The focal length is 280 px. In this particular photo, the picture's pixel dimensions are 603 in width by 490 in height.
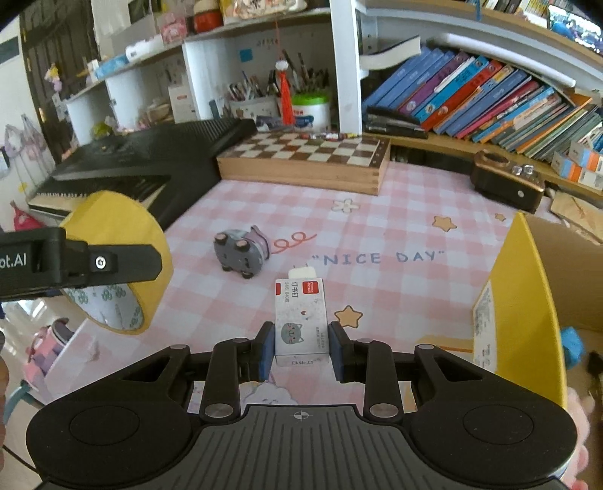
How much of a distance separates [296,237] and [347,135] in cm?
25.3

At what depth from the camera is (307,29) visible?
1.884 feet

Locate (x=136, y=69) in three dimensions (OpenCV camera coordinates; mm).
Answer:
(-596, -683, 697)

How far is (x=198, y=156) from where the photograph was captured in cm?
48.5

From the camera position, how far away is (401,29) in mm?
471

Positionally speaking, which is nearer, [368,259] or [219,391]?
[219,391]

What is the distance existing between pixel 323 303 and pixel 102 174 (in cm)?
72.9

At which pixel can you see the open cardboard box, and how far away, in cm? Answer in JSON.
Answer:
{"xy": [524, 302], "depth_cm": 13.0}

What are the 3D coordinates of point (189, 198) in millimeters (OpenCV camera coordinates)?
(-189, -103, 435)

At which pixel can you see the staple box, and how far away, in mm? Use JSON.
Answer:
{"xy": [302, 320], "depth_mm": 123}

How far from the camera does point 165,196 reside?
0.425m

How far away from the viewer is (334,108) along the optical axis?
22.83 inches

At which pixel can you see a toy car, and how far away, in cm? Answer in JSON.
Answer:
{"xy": [241, 254], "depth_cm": 28.0}

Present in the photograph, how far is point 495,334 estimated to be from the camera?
0.540 ft

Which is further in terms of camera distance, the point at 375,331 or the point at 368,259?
the point at 368,259

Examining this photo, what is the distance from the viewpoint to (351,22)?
33.4 cm

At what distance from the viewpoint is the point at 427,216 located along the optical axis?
35.2 cm

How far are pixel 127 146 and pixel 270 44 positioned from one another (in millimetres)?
504

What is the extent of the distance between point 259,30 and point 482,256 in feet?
2.578

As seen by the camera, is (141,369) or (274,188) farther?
(274,188)
